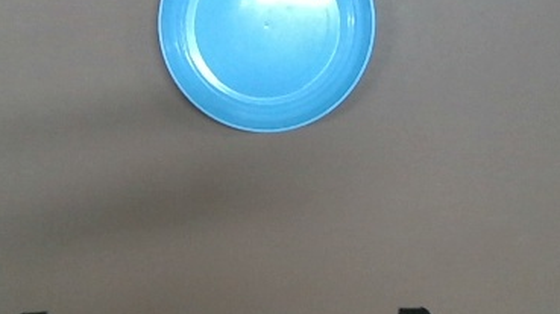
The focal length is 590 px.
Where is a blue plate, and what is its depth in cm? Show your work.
Pixel: (267, 2)
Opposite edges: (160, 23), (374, 23)
Apparent size = 374 - 160 = 214 px
Real size: about 19.5 cm
Depth = focal length * real size / apparent size = 590 * 19.5 / 214 = 53.8 cm
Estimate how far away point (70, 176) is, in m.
0.578
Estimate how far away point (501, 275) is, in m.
0.585
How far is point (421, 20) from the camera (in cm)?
55.5
